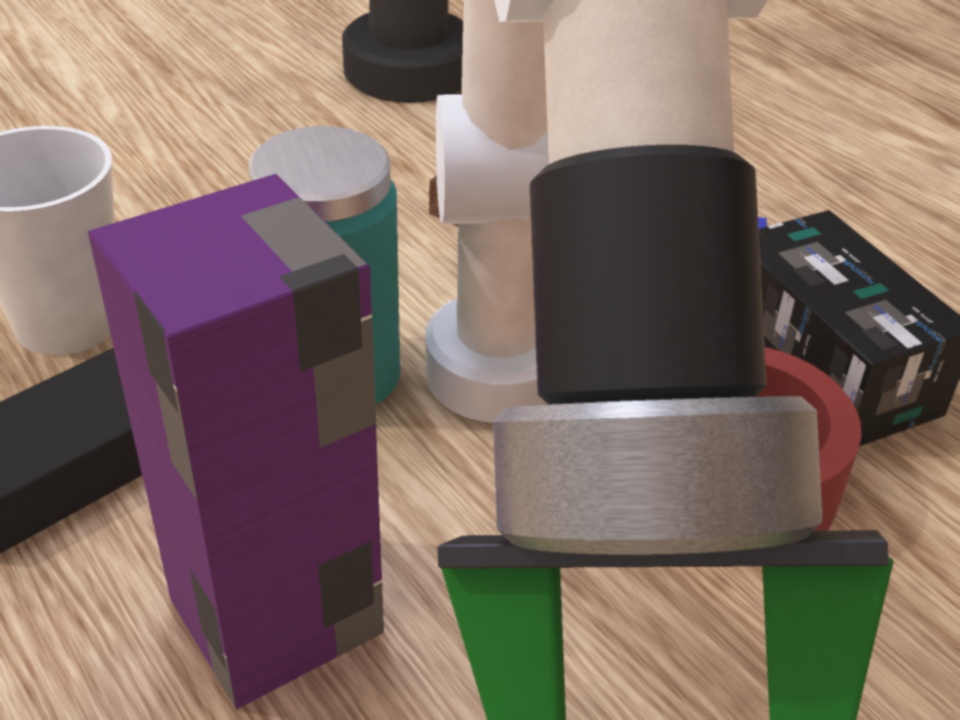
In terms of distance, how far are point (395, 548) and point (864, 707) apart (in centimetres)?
22.0

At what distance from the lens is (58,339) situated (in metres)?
0.65

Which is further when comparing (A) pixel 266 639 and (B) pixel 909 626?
(B) pixel 909 626

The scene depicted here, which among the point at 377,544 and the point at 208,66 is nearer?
the point at 377,544

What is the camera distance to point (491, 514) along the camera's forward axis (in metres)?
0.58

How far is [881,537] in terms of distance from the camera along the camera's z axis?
0.27m

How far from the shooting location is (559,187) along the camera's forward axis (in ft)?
0.92

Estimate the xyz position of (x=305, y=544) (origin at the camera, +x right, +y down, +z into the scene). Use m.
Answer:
(-0.067, 0.071, 0.454)

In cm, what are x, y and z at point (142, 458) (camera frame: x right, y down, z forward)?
(-13.4, 3.9, 46.5)

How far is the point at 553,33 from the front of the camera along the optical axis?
0.29m

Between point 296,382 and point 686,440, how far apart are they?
0.18m

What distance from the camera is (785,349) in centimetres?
64.0

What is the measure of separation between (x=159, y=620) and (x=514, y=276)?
0.759 feet

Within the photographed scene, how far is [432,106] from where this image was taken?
2.918ft

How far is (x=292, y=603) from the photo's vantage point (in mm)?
470

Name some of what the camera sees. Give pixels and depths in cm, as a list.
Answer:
- box [252, 424]: 40.1 cm

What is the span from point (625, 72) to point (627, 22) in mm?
12

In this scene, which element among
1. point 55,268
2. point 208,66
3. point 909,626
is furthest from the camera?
point 208,66
